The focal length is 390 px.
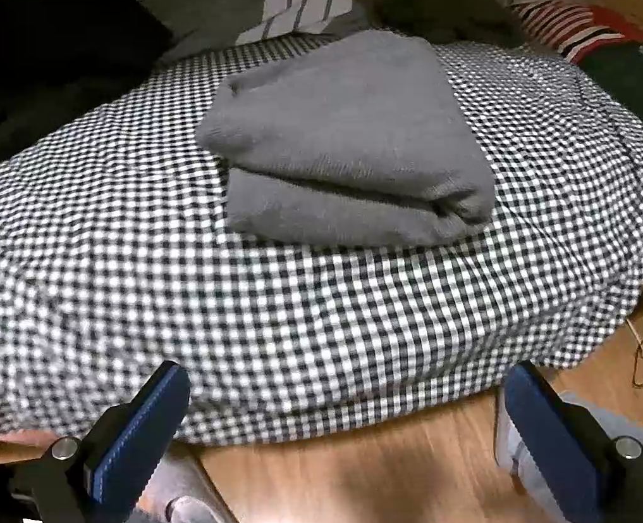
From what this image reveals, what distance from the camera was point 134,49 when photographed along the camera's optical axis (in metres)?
0.514

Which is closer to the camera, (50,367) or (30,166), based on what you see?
(50,367)

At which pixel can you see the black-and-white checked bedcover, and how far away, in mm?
[289,320], 329 mm

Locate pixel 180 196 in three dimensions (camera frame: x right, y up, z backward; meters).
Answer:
(-0.141, 0.064, -0.366)

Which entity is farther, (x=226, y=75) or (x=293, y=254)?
(x=226, y=75)

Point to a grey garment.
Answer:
[349, 137]

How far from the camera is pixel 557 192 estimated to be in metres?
0.392

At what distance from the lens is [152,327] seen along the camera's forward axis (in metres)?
0.307

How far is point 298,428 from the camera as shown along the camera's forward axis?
0.330m

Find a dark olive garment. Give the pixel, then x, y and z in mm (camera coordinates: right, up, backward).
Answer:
[448,5], at (262, 549, -664)

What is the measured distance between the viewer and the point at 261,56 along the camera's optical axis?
595 millimetres

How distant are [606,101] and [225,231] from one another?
742 millimetres

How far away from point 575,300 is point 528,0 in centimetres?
97.8

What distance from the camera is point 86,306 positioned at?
0.987 ft

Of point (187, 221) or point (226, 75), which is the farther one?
point (226, 75)

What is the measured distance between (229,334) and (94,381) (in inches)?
5.33

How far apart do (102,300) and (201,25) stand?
545mm

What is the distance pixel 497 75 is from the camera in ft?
1.913

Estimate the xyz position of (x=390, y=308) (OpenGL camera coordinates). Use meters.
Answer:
(0.061, -0.042, -0.341)

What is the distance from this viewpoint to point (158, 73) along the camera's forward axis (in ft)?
1.872
